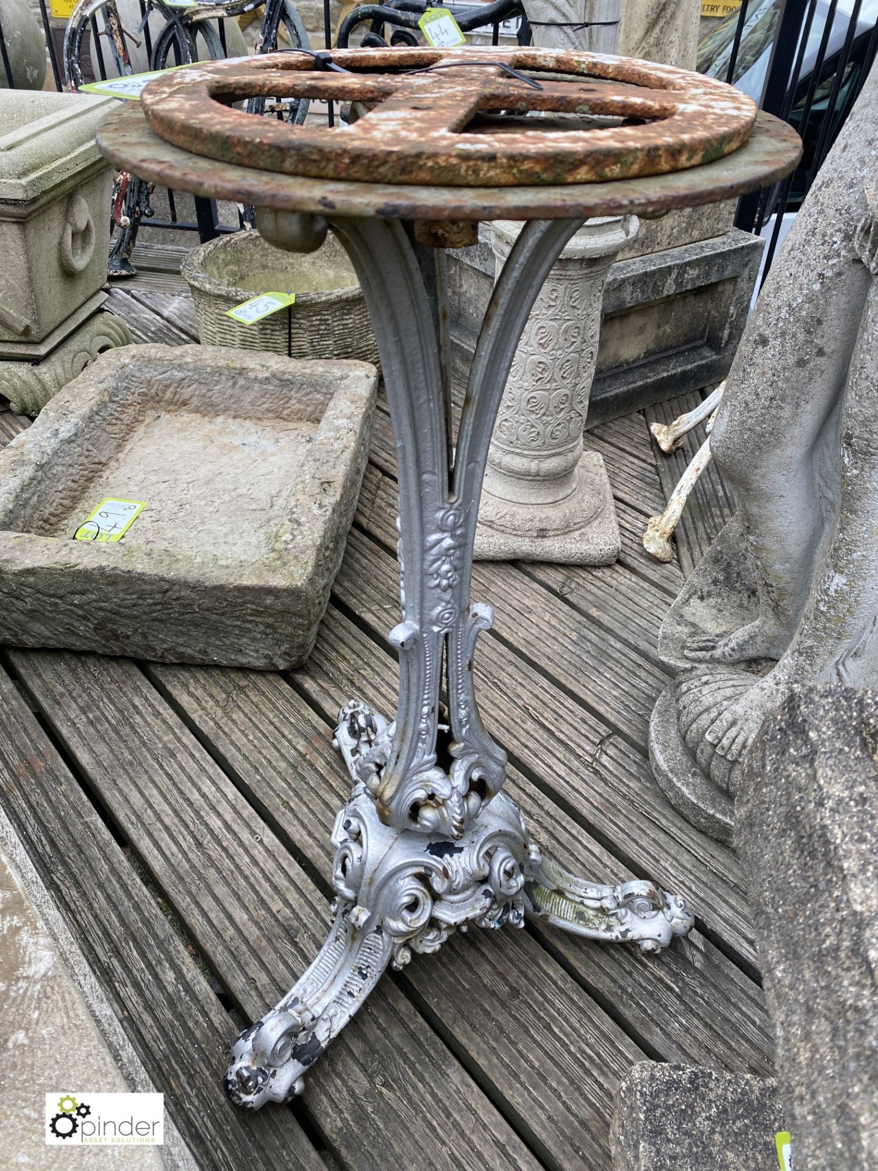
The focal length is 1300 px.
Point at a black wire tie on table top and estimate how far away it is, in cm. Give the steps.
Position in the image: (335, 68)
Edges: (281, 52), (539, 82)
Size in pixels = sqrt((539 - 281)^2 + (82 - 52)^2) = 260 px
Physical size: about 22.6 cm
Depth = focal length * physical size / size in pixels = 1300 * 22.6 / 260 = 113.0 cm
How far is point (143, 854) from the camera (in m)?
1.450
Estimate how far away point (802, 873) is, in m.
0.861
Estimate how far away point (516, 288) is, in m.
1.063
